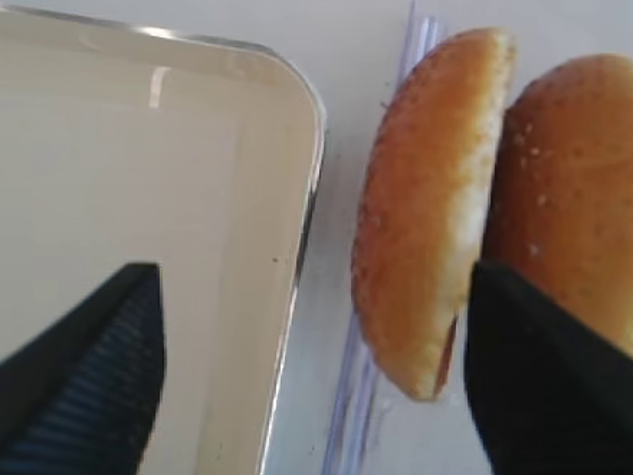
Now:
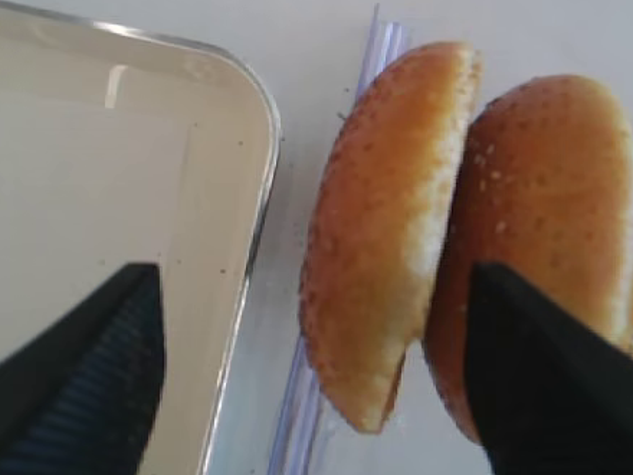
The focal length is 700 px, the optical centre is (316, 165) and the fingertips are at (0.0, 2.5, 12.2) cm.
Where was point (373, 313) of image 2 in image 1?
[422, 281]
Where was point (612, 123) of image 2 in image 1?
out of view
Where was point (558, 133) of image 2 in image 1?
[594, 108]
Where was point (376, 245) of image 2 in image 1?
[422, 217]
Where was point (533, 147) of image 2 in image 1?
[569, 123]
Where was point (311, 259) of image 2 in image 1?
[361, 236]
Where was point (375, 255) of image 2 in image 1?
[422, 226]
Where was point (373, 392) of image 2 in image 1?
[425, 358]
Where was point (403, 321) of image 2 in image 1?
[452, 289]
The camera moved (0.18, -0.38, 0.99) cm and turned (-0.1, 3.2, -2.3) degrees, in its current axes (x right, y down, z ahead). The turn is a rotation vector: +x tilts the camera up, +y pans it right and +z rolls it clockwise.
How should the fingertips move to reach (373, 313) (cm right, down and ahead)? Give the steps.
Same point in image 1: (422, 281)
Lens distortion: small
Corrected for the turn = (422, 281) rotated by (0.1, -3.2, 2.3) degrees = (378, 282)
Disparity in y = 282 - 313 = -31 px
Pixels from centre = 282 - 165 = 117 px
Depth = (focal length * move down - pixels from centre * move ahead) / disparity = (700 * (-0.38) - 117 * 0.99) / (-31) = (-266 - 115.83) / (-31) = -381.83 / (-31) = 12.3 cm
Right of the camera = (x - centre x) * depth / focal length = (373 - 316) * 12.3 / 700 = 1.0 cm
Down from the camera = (y - centre y) * depth / focal length = (313 - 165) * 12.3 / 700 = 2.6 cm
Offset = (right, down, depth) - fingertips = (1.0, 2.6, 12.3) - (0.0, 2.5, 12.2) = (1.0, 0.1, 0.1) cm
Is that point where the fingertips would close? yes
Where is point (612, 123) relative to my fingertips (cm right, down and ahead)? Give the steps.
Same point in image 1: out of view, so can't triangulate
Estimated depth ≈ 14.9 cm
Right of the camera = (x - centre x) * depth / focal length = (612 - 316) * 14.9 / 700 = 6.3 cm
Down from the camera = (y - centre y) * depth / focal length = (123 - 165) * 14.9 / 700 = -0.9 cm
Offset = (right, down, depth) - fingertips = (6.3, -0.9, 14.9) - (0.0, 2.5, 12.2) = (6.3, -3.4, 2.7) cm
Is that point where the fingertips would close? no
